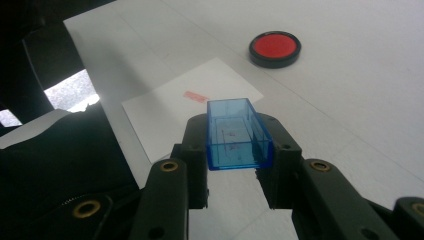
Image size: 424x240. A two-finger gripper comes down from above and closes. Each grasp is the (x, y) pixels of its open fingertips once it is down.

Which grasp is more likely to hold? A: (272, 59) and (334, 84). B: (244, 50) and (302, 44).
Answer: B

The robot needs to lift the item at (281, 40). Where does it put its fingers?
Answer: [[241, 51], [308, 52]]

